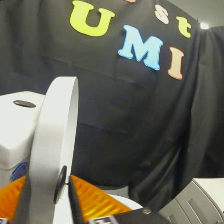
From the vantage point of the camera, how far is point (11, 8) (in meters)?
0.721

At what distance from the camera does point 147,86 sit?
3.828 ft

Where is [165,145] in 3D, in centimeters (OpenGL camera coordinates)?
(46.0, -30.3, -126.9)

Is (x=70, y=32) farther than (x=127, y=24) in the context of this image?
No

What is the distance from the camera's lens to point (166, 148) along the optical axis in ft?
4.155

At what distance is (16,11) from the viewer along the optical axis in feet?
2.442

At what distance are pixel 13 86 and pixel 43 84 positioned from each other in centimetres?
19.2

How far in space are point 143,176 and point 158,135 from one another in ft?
1.368

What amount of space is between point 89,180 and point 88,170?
11.9 cm

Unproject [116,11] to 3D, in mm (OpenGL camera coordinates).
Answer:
(124, 887, -1067)

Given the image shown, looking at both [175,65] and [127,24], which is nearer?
[127,24]

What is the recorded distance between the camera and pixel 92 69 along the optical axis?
3.351 feet

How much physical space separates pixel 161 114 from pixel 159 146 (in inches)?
11.53

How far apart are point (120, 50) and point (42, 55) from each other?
535 mm

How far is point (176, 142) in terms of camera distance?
123.3 cm

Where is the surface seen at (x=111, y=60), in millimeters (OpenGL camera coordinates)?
(13, 394, -1057)

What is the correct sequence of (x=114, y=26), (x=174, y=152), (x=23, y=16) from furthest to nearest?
(x=174, y=152) > (x=114, y=26) > (x=23, y=16)

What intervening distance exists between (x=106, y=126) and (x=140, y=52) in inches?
26.10

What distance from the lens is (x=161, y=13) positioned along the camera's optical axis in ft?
3.969

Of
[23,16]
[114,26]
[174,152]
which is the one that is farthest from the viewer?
[174,152]

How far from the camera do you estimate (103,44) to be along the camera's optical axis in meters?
1.033

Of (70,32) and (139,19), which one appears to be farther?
(139,19)

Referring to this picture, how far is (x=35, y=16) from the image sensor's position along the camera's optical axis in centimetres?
82.3
